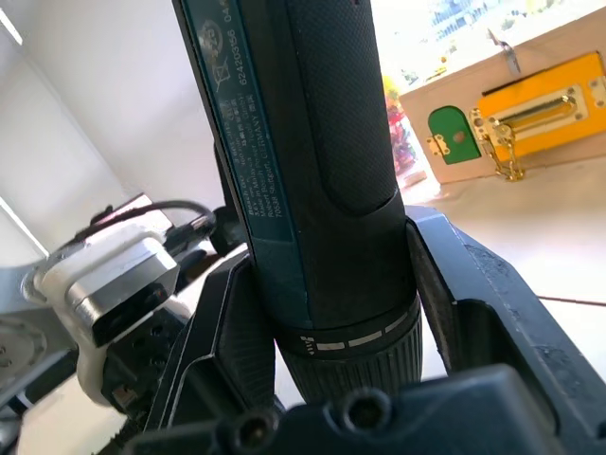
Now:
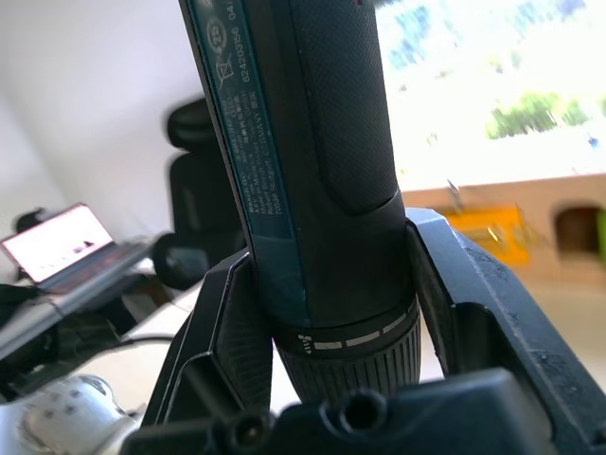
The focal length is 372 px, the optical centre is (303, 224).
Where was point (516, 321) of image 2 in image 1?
on the gripper
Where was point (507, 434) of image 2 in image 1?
on the gripper
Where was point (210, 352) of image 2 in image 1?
on the gripper
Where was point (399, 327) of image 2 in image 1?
on the gripper
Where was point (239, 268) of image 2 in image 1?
on the gripper
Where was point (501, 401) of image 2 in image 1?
on the gripper
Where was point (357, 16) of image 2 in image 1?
on the gripper
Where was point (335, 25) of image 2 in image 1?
on the gripper
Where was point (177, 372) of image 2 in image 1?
on the gripper
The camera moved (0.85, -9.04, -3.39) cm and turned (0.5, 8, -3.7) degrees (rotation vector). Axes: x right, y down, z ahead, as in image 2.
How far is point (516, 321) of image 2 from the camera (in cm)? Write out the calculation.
Match in image 1: it moves with the camera, so can't triangulate
Depth by eye: about 5.7 cm
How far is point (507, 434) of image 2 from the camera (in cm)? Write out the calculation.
Match in image 1: it moves with the camera, so can't triangulate
Depth by eye: about 4.0 cm
